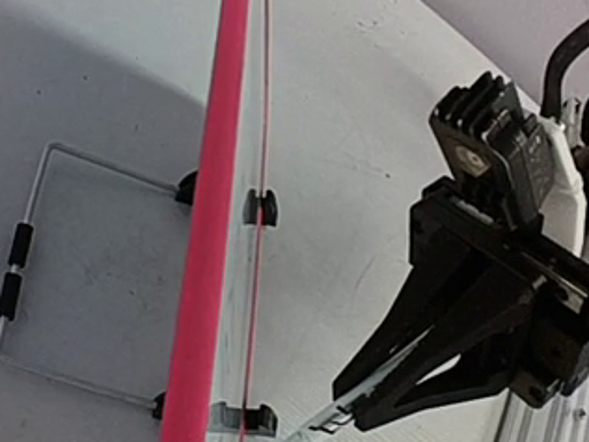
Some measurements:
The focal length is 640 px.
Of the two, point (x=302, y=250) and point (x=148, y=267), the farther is point (x=302, y=250).
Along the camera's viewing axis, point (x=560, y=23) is 77 centimeters out.
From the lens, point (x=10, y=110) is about 41 centimeters away.
